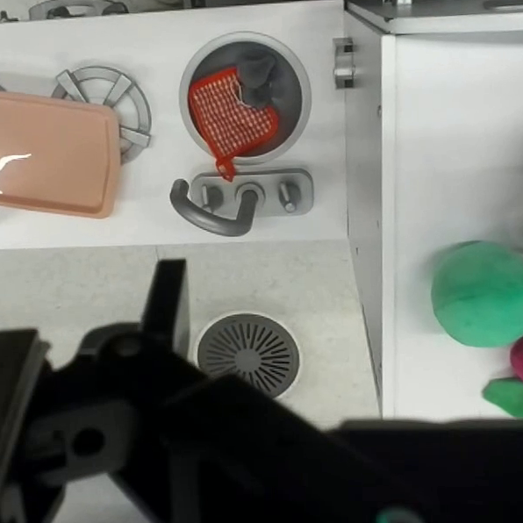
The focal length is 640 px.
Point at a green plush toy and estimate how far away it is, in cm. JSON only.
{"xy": [482, 290], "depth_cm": 39.1}
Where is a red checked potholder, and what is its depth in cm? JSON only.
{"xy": [236, 126], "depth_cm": 82.2}
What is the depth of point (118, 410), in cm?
10.9
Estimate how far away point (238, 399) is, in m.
0.092
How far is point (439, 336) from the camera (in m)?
0.455
